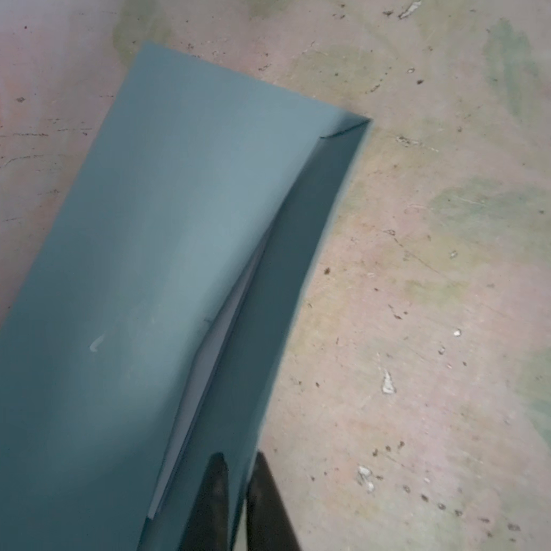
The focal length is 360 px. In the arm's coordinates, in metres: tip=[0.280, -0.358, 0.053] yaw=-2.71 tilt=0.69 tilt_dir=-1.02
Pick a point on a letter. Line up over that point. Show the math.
Letter: at (216, 339)
Spot straight below the gripper: (241, 433)
Gap right in the picture ~ -0.010 m
Gap up in the picture ~ 0.032 m
Picture right, in the arm's axes = (cos(yaw), sin(yaw)) = (cos(-2.71), sin(-2.71)) = (-0.908, -0.418)
Picture up, in the arm's axes = (-sin(yaw), cos(yaw)) = (0.418, -0.908)
Move = gap right * picture right + gap up * picture up = -0.010 * (-0.908, -0.418) + 0.032 * (0.418, -0.908) = (0.022, -0.025) m
Goal = tip + move = (0.280, -0.358) + (0.022, -0.025) = (0.302, -0.383) m
Length of the move = sqrt(0.022**2 + (-0.025)**2) = 0.033 m
Lined up before moving (within 0.02 m)? 0.033 >= 0.02, so no
